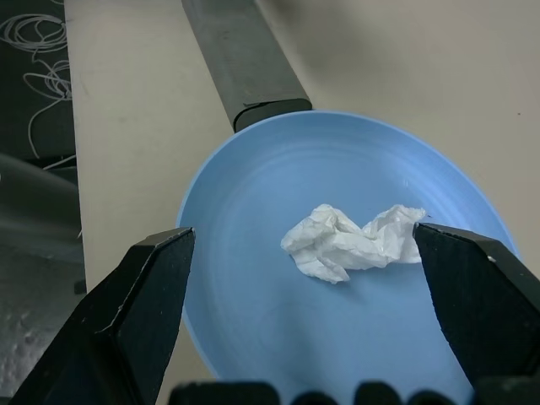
> How far back from the lens is the surface at x=398, y=251? A rough figure will do. Use a full sentence.
Relative to the camera, the surface at x=398, y=251 sits at a depth of 16 cm.
> Is the surface at x=202, y=224 set back farther from the camera than the surface at x=235, y=117?
No.
> the depth at the surface at x=321, y=177? A rough figure will do. Use a full sentence.
The z-distance from the camera to the surface at x=321, y=177 is 21 cm.
> What's the camera's distance to the surface at x=225, y=106? A rough figure will do. Use a full sentence.
From the lens, the surface at x=225, y=106 is about 23 cm away.
> Depth estimate for the surface at x=126, y=356, please. A rough figure will do. Use a full sentence.
The surface at x=126, y=356 appears at a camera distance of 6 cm.
> How far from the camera would you say the surface at x=218, y=211 is? A rough figure will do. Use a full sentence.
The surface at x=218, y=211 lies at roughly 18 cm from the camera.
